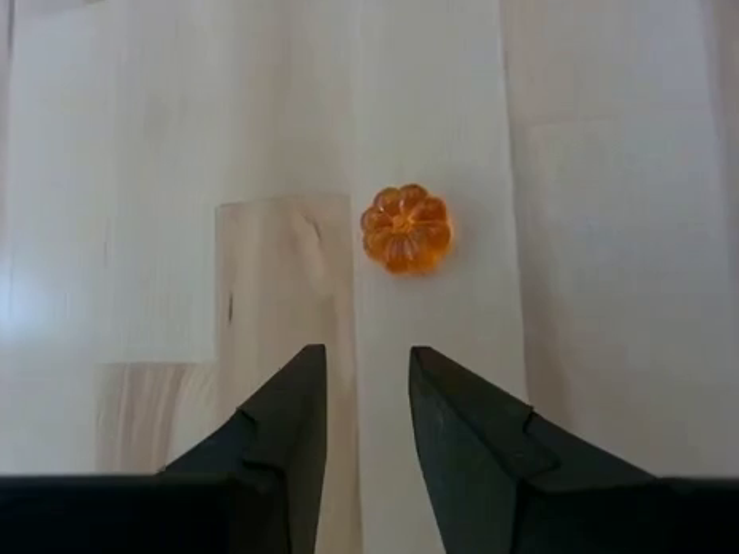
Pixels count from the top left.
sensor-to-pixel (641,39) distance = 13.4 centimetres
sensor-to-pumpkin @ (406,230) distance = 13.4 centimetres
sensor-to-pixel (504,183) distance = 13.8 centimetres
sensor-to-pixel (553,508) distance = 5.5 centimetres
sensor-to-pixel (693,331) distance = 12.5 centimetres
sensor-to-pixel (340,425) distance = 14.0 centimetres
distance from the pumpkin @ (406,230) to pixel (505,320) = 3.4 centimetres
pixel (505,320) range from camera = 13.4 centimetres
